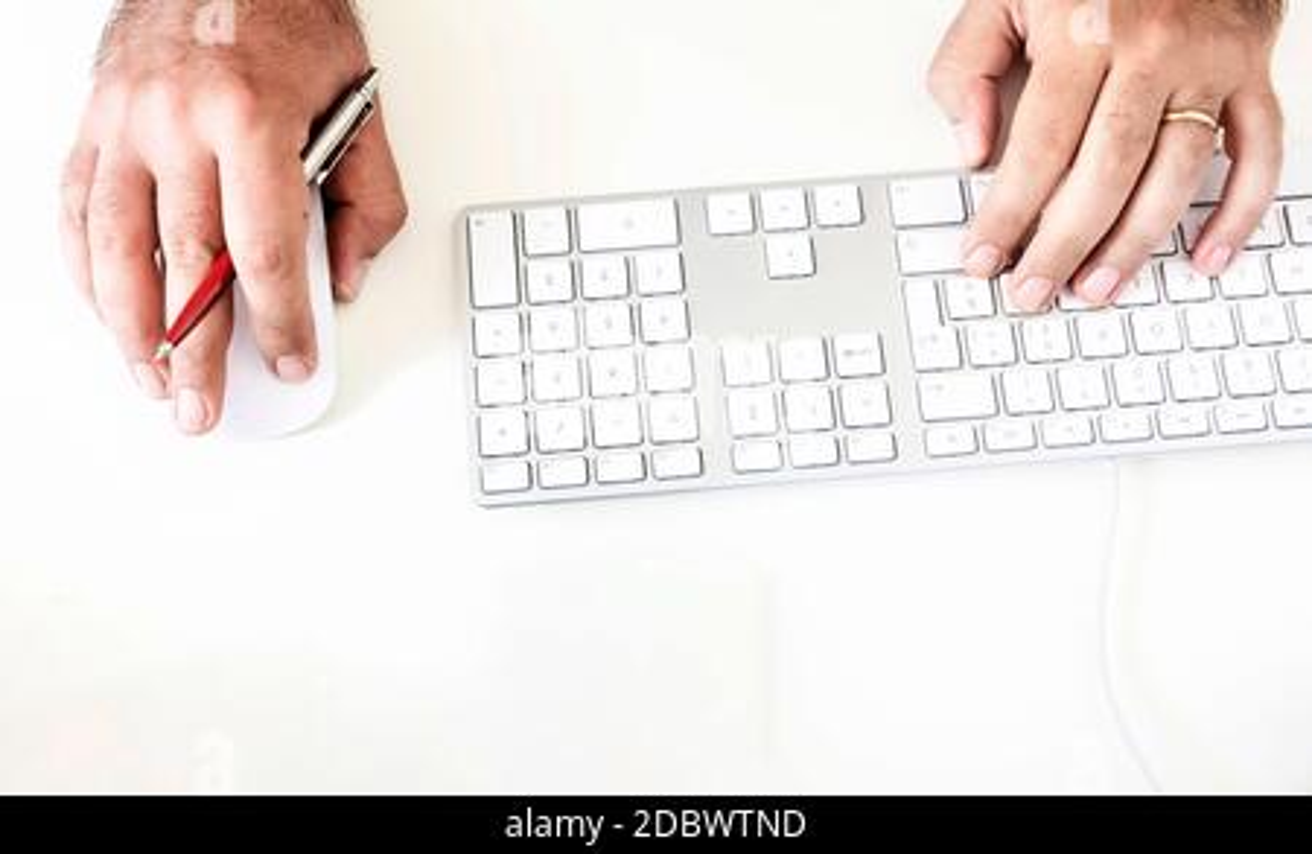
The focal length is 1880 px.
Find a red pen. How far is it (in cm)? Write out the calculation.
Position in the image: (316, 176)
Edges: (155, 359), (377, 71)
Size in the image = sqrt((377 - 155)**2 + (359 - 71)**2) = 364 px
Physical size ~ 12.5 cm
Distance = focal length * physical size / size in the image = 1880 * 12.5 / 364 = 64.6 cm
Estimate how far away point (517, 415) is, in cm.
62.4
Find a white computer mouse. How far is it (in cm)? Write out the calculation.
Position in the image: (255, 377)
Edges: (258, 438), (322, 202)
Size in the image = sqrt((322 - 258)**2 + (438 - 202)**2) = 245 px
Physical size ~ 8.2 cm
Distance = focal length * physical size / size in the image = 1880 * 8.2 / 245 = 62.9 cm
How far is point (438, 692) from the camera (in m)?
0.607
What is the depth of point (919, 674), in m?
0.607
